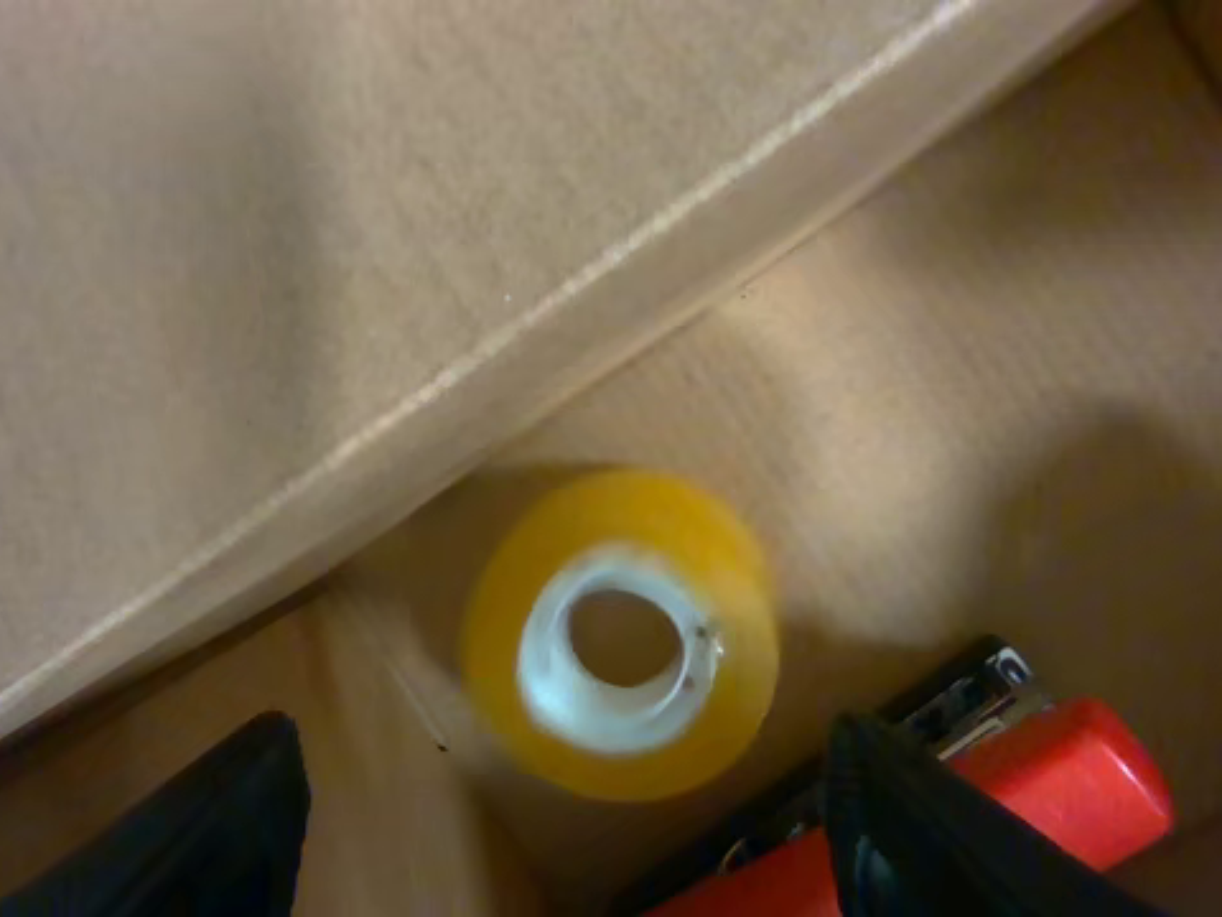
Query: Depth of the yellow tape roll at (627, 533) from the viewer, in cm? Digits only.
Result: 15.8
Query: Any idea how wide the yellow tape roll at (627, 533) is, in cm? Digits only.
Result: 6.0
